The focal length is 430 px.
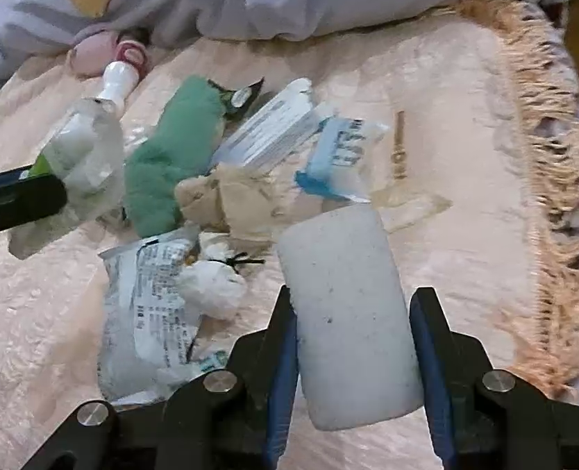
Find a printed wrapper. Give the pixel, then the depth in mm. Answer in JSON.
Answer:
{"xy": [151, 311], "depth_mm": 243}

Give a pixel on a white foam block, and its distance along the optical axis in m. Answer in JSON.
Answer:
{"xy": [353, 318], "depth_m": 0.104}

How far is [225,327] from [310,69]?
251 mm

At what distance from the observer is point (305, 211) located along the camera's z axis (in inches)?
11.11

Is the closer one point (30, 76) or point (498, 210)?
point (498, 210)

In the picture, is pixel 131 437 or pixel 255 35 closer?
pixel 131 437

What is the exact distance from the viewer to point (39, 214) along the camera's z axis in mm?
165

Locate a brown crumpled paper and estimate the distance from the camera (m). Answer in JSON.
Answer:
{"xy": [235, 207], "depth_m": 0.268}

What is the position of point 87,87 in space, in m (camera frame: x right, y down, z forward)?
(-0.310, -0.210, 0.567)

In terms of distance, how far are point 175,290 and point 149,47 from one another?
16.73 inches

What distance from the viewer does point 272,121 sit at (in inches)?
12.75

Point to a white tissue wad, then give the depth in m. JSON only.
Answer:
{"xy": [210, 283], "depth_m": 0.235}

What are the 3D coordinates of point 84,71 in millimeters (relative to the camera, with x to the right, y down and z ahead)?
(-330, -243, 581)

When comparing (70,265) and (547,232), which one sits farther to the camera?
(70,265)

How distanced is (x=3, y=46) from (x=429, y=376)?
1033 millimetres

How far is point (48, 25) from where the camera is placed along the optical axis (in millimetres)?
617

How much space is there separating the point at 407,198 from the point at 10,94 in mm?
818

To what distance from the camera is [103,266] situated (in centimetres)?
33.9

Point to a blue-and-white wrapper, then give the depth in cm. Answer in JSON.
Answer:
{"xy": [346, 151], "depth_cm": 26.3}

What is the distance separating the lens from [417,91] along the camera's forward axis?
294mm

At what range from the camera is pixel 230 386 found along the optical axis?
81mm

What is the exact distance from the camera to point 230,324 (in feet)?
0.822
